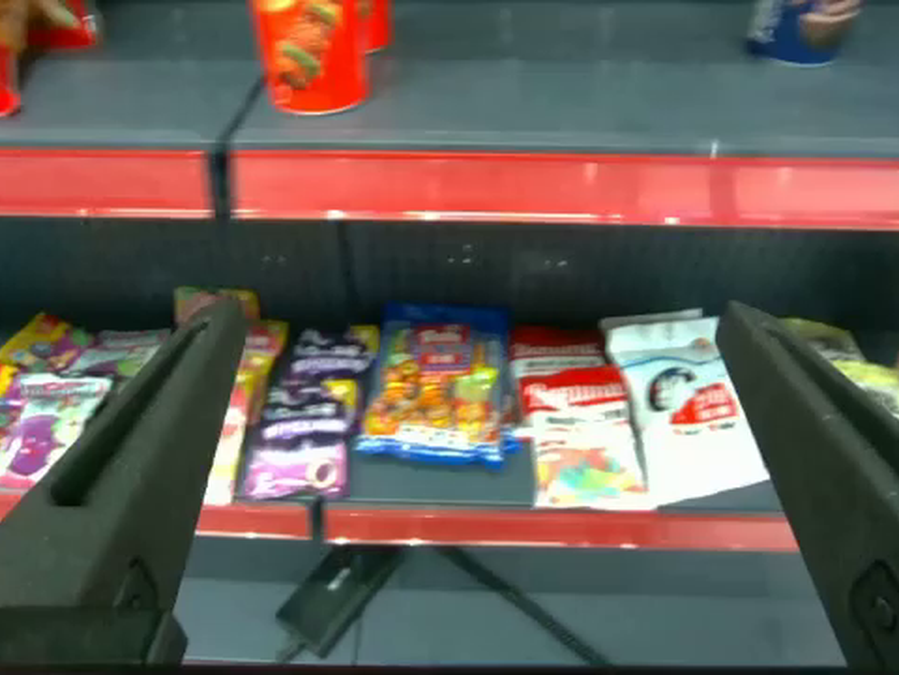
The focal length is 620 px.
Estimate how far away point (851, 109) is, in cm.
39.6
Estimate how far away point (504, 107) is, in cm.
40.0
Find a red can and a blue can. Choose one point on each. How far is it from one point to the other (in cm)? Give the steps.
Red can: at (317, 55), depth ≈ 37.3 cm
Blue can: at (800, 27), depth ≈ 44.2 cm
Difference across the image ≈ 34.1 cm
Depth difference = 44.2 − 37.3 = 6.9 cm
Total distance = √(difference across the image² + depth difference²) = √(34.1² + 6.9²) = 34.8 cm
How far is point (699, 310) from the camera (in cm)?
79.1
